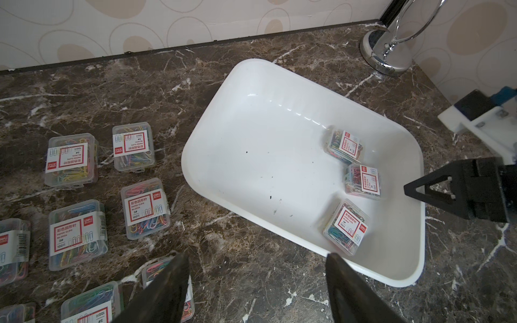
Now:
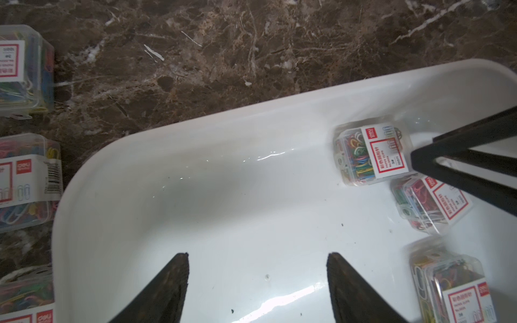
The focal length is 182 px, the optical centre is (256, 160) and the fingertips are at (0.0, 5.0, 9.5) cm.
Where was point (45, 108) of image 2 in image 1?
[154, 164]
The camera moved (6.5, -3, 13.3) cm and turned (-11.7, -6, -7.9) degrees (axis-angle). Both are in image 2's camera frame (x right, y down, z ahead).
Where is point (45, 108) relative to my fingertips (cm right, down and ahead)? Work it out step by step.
Same point in image 1: (154, 164)
Lens distortion: small
Corrected for the turn = (154, 164) rotated by (11.7, 6, 7.9) degrees = (179, 115)
Disparity in x = 179 - 45 = 134 px
Pixels from centre = 179 - 256 = -77 px
Depth = (focal length * move right - pixels from centre * move ahead) / disparity = (182 * 6.5 - (-77) * 13.3) / 134 = (1183 - (-1024.1)) / 134 = 2207.1 / 134 = 16.5 cm
Right of the camera ≈ -19.2 cm
Down from the camera ≈ -4.5 cm
Offset = (right, down, depth) - fingertips = (-19.2, -4.5, 16.5) - (0.0, 5.0, 9.5) = (-19.2, -9.5, 7.0) cm
Would closing now pinch that exact spot? no
